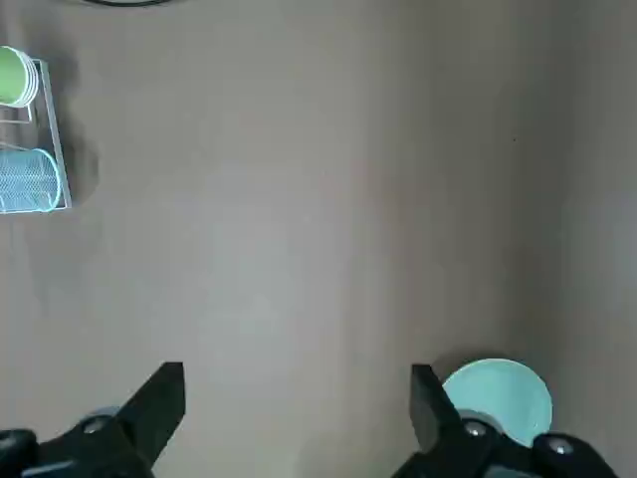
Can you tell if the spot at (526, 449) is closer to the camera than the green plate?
Yes.
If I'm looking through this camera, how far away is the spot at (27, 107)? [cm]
Approximately 57.1 cm.
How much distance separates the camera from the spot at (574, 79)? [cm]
Approximately 58.1 cm.
